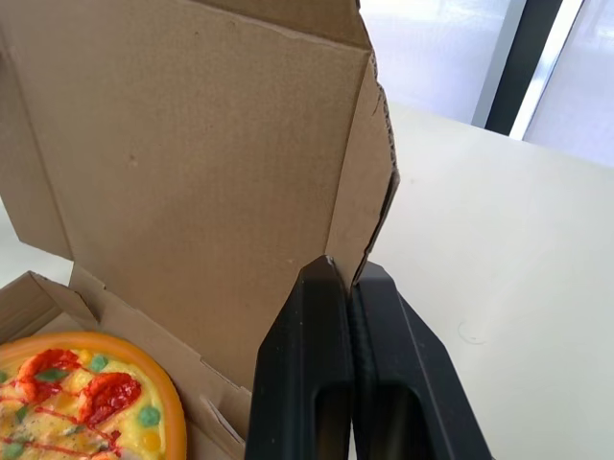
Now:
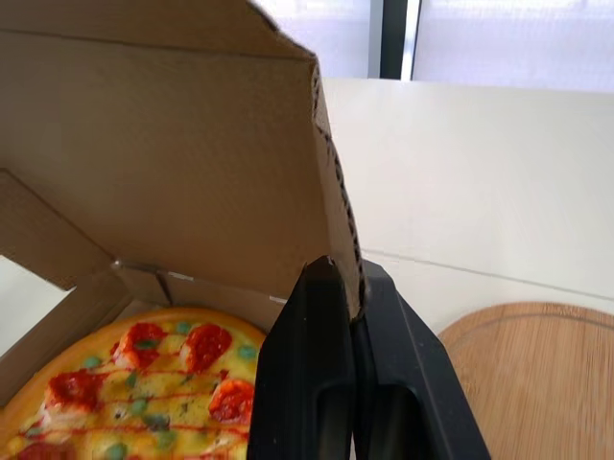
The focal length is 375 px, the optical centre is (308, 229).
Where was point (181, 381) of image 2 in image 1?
[68, 432]
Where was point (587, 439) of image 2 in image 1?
out of view
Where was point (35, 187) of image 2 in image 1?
out of view
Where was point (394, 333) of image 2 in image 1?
on the gripper
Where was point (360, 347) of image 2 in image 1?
on the gripper
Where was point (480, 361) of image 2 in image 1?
out of view
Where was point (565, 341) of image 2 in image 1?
out of view
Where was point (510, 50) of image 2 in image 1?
out of view
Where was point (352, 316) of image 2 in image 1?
on the gripper
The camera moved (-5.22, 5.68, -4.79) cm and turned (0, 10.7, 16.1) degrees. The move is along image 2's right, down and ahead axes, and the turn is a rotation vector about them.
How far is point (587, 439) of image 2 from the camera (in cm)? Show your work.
In image 1: out of view, so can't triangulate
Depth ≈ 19.7 cm
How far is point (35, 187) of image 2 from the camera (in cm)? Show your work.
In image 1: out of view, so can't triangulate
Depth ≈ 20.7 cm
